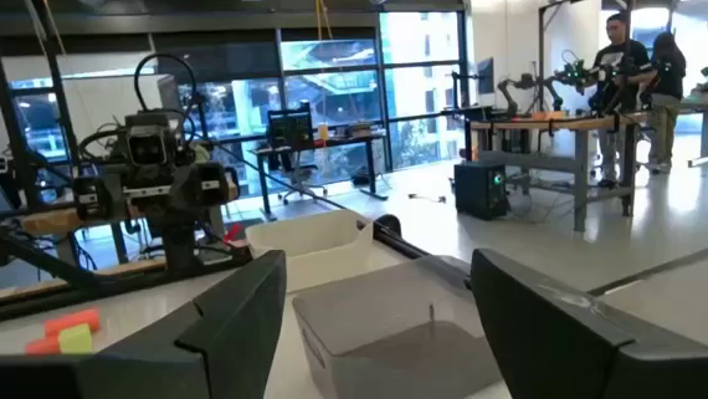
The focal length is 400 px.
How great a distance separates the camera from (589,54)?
140.58 inches

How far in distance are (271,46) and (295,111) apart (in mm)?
738

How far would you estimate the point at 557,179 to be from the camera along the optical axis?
3924 mm

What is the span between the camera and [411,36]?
4889 mm

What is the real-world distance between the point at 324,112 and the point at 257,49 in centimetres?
99.1

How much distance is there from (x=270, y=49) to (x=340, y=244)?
4.127 metres

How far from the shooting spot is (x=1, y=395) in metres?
0.034

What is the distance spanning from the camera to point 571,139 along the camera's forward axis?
3.360m

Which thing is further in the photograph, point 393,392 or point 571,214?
point 571,214

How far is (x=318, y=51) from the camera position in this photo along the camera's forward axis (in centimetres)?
458.4

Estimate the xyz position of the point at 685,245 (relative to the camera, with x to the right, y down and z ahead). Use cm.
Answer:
(216.7, 30.1, 263.8)

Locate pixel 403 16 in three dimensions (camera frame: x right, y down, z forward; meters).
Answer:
(0.580, -2.162, 4.818)

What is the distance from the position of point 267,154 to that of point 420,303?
4.129 m

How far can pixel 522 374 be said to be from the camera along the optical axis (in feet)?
0.273

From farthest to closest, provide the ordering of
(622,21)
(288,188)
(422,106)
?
(422,106) → (288,188) → (622,21)

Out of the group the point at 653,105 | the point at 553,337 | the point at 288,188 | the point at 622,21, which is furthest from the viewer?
the point at 288,188

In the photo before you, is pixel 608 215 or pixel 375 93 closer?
pixel 608 215

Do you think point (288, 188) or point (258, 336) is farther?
point (288, 188)

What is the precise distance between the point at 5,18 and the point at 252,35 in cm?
207.9

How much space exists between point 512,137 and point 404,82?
1.546 meters

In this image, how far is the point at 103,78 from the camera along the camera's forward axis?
3690 millimetres

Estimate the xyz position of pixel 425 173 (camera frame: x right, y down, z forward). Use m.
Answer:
(0.903, -0.329, 5.157)

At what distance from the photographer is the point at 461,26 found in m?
5.053
